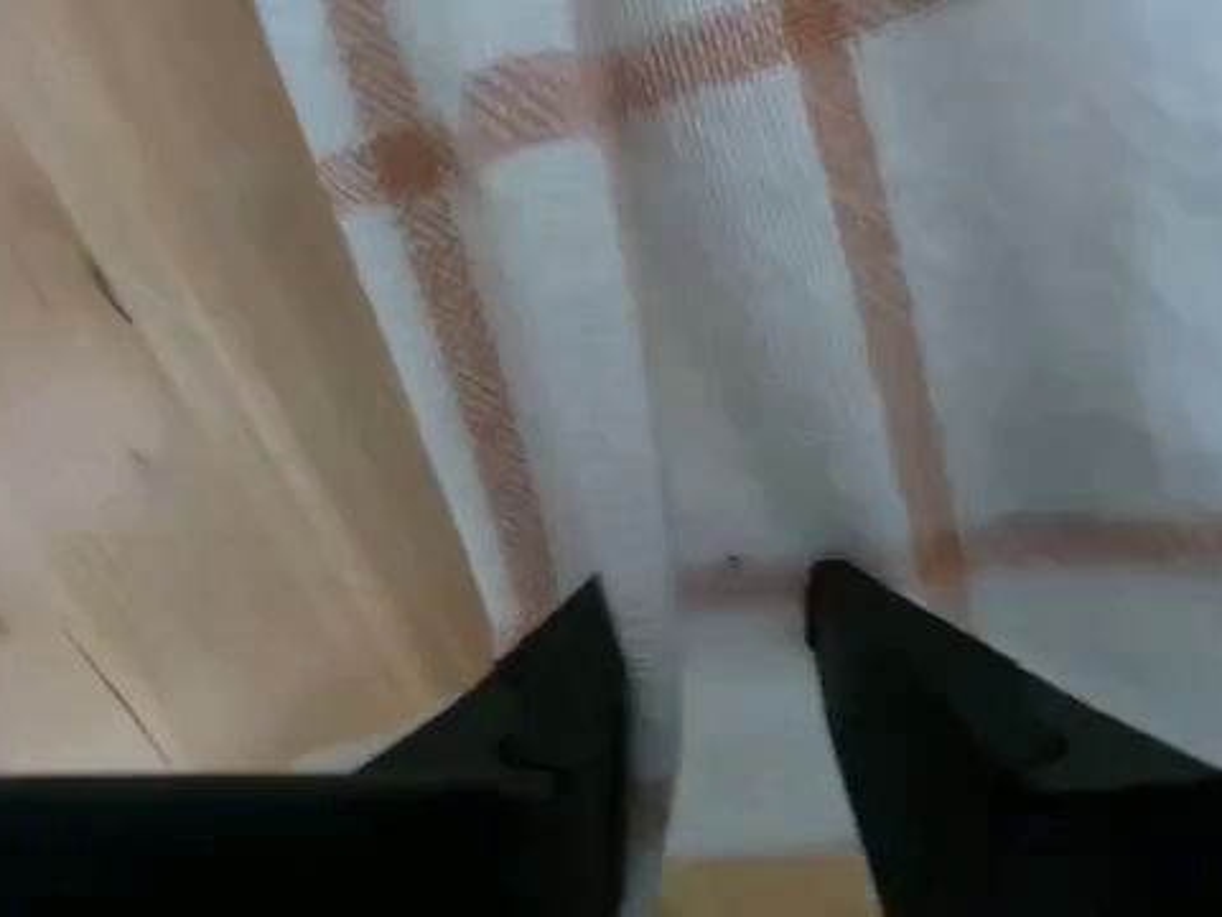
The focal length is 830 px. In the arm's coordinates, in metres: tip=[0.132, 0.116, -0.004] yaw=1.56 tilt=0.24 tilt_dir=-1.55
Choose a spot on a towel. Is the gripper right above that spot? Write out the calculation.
Towel: at (701, 574)
Where the gripper would land: (738, 599)
Error right in the image ≈ -0.005 m
Error up in the image ≈ 0.003 m
Image right, in the arm's axes = (cos(yaw), sin(yaw)) = (cos(1.56), sin(1.56)) = (0.011, 1.000)
Image up, in the arm's axes = (-sin(yaw), cos(yaw)) = (-1.000, 0.011)
Move = error right · image right + error up · image up = -0.005 · (0.011, 1.000) + 0.003 · (-1.000, 0.011) = (-0.003, -0.005) m
New position = tip + move = (0.132, 0.116) + (-0.003, -0.005) = (0.129, 0.111) m
Length of the move = √((-0.003)² + (-0.005)²) = 0.006 m
Lined up (within 0.02 m)? 0.006 < 0.02, so yes
